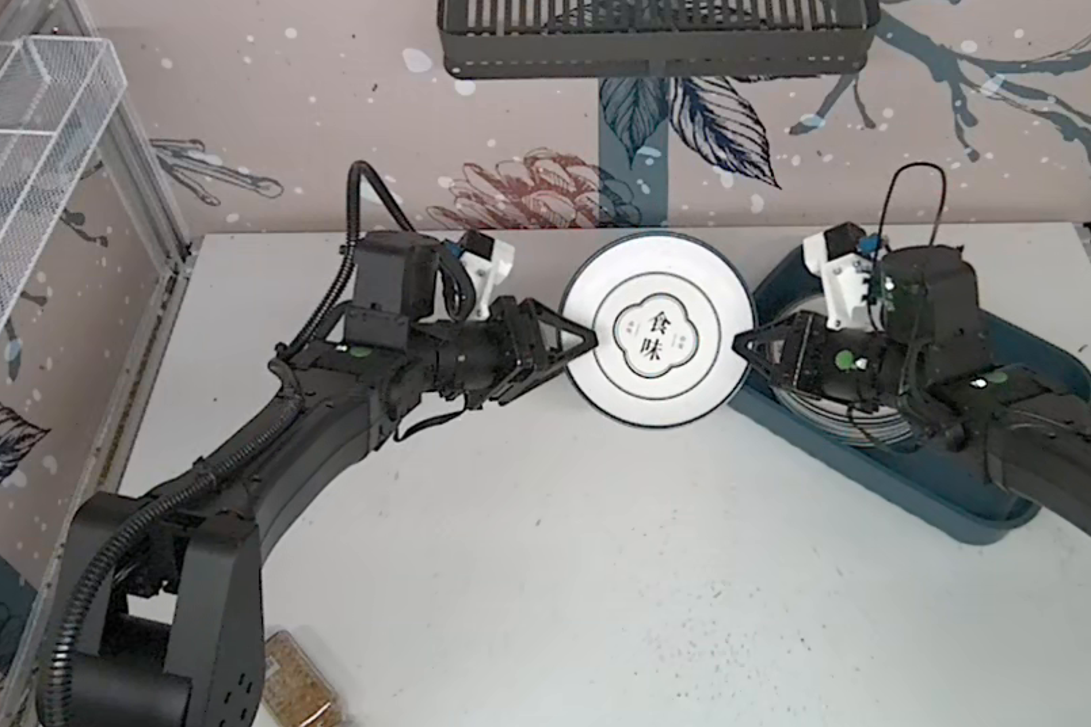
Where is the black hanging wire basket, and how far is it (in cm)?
(515, 3), 95.4 cm
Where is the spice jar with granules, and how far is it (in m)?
(301, 701), 0.823 m
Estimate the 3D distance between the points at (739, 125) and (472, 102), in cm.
31.4
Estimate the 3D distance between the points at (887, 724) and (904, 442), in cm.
28.0
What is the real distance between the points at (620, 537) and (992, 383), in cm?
42.0
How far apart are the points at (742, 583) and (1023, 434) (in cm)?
38.7
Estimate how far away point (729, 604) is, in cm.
92.6
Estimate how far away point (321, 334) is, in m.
0.734
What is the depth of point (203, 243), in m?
1.238
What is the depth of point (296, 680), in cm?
83.1
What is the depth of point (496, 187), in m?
1.219
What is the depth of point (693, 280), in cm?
89.6
